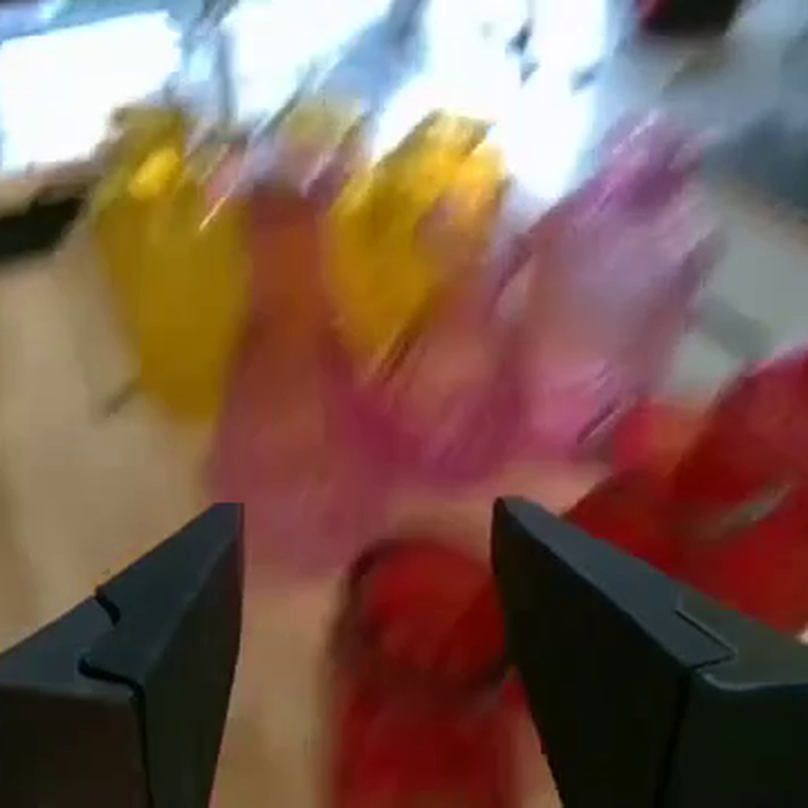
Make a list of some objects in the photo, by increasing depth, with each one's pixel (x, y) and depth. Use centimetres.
1. pink glass vase: [283, 447]; 23.6 cm
2. pink glass vase: [620, 263]; 24.1 cm
3. pink glass vase: [445, 409]; 25.2 cm
4. yellow glass vase: [171, 254]; 27.0 cm

